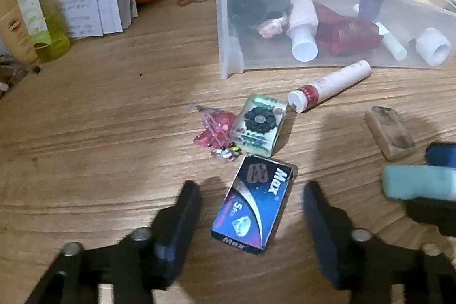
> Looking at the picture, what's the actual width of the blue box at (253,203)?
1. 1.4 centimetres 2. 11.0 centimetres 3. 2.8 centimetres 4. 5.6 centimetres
3
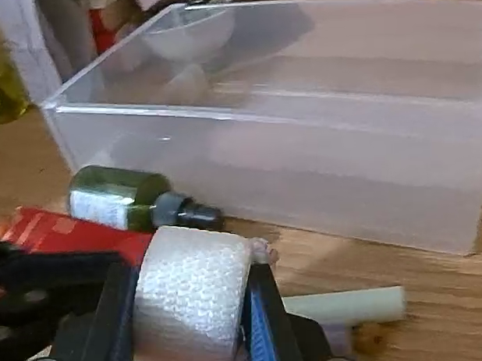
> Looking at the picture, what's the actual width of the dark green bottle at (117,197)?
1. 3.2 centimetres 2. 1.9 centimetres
1
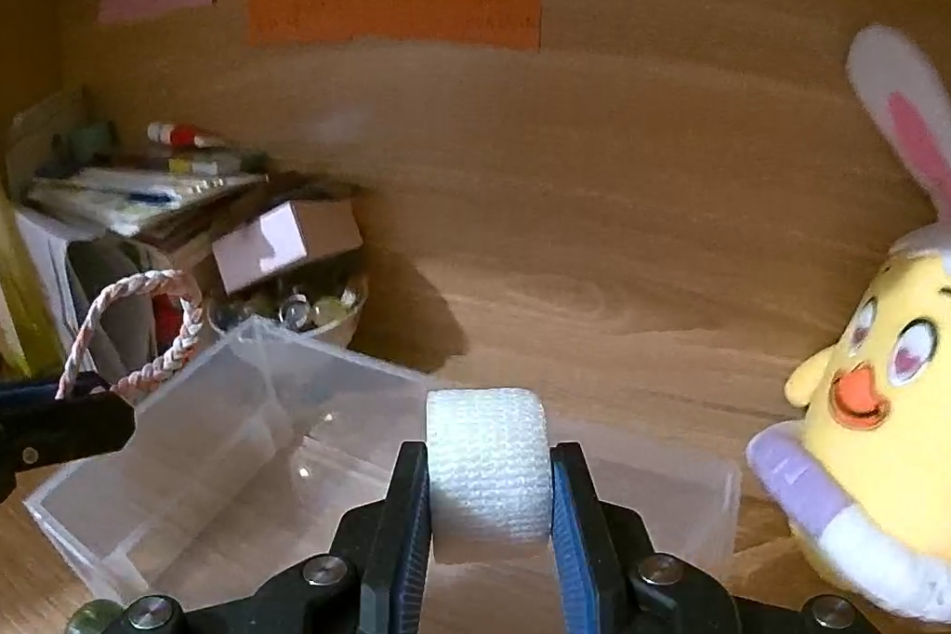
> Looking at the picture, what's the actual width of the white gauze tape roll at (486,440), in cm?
2.4 centimetres
